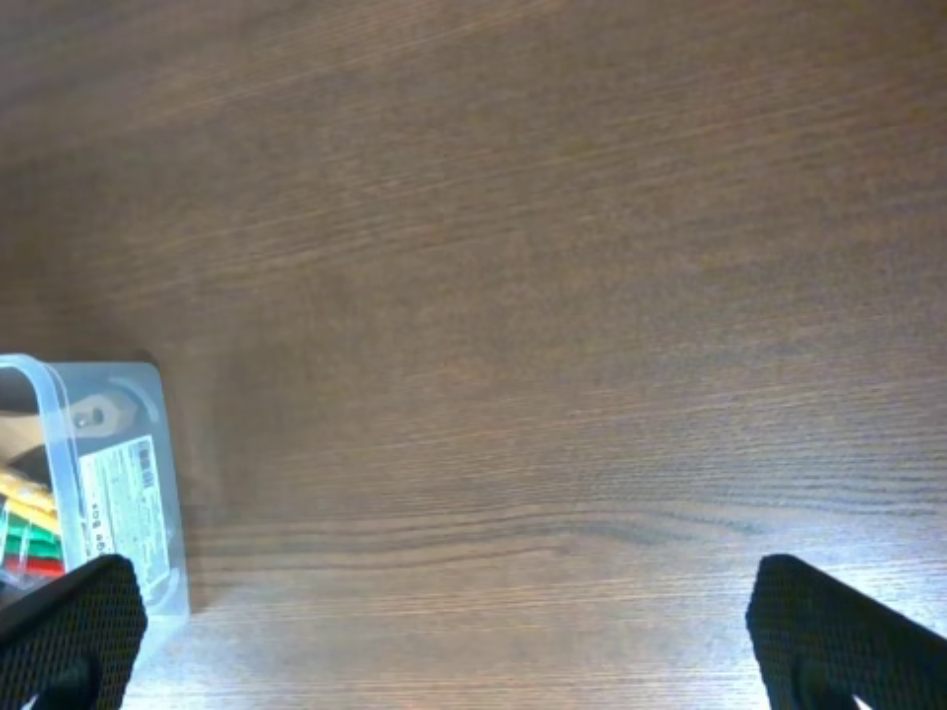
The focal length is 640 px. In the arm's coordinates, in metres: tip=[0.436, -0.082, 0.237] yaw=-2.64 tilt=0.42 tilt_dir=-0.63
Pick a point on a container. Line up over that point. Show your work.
Container: pixel (103, 466)
Going straight down, the gripper lands at: (529, 397)
Error right in the picture ≈ -0.204 m
Error up in the picture ≈ -0.032 m
Picture right, in the arm's axes = (cos(yaw), sin(yaw)) = (cos(-2.64), sin(-2.64)) = (-0.877, -0.481)
Picture up, in the arm's axes = (-sin(yaw), cos(yaw)) = (0.481, -0.877)
Move = error right × picture right + error up × picture up = -0.204 × (-0.877, -0.481) + (-0.032) × (0.481, -0.877) = (0.164, 0.126) m
New position = tip + move = (0.436, -0.082) + (0.164, 0.126) = (0.600, 0.044) m
Distance to move = √(0.164² + 0.126²) = 0.207 m
Lined up to begin with (within 0.02 m)? 0.207 ≥ 0.02, so no
